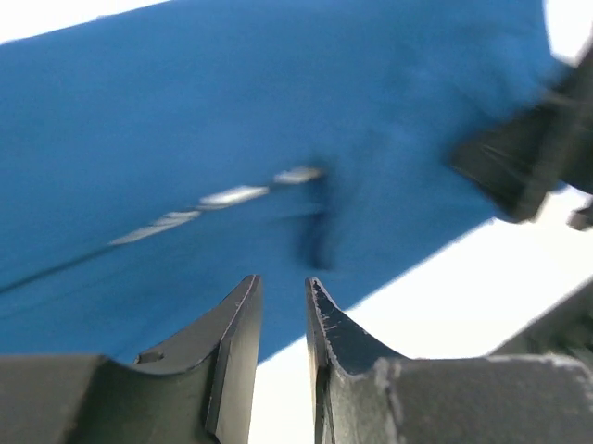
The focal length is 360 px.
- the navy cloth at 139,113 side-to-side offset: left by 7 centimeters
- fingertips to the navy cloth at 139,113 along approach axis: 8 centimeters
